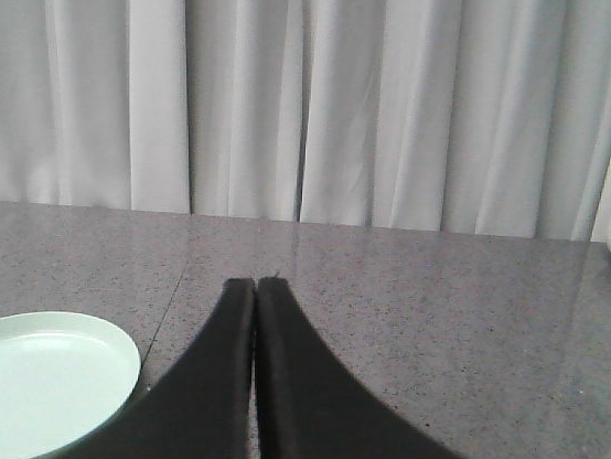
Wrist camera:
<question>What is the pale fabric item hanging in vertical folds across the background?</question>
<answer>It is a curtain.</answer>
<question>how far the plate at pixel 15,387 from gripper fingers
(in mm) Just the number.</question>
<answer>386</answer>
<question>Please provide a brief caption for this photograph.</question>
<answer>Pale plate on a dark speckled surface</answer>
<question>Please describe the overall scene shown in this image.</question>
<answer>A dark grey, speckled surface extends toward a pale, pleated curtain in the background. A pale, round plate is partly visible at the left, and a small part of a whitish object appears at the right edge. A dark, blurred shape, apparently part of the gripper, rises from the bottom of the view.</answer>
